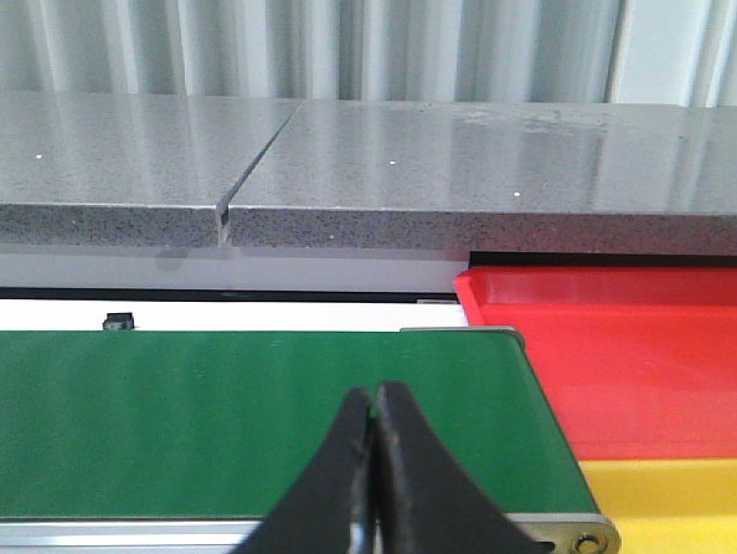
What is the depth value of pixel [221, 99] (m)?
The range from the camera to pixel [221, 99] is 0.980 m.

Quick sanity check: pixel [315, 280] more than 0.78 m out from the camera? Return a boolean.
False

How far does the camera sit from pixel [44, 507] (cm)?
Pixel [44, 507] lies at roughly 24.9 cm from the camera.

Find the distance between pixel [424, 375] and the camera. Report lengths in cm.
Pixel [424, 375] sits 33.2 cm from the camera.

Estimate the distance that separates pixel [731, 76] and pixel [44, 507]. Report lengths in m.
The 3D distance between pixel [731, 76] and pixel [44, 507] comes to 1.103 m.

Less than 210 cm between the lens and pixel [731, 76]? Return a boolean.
True

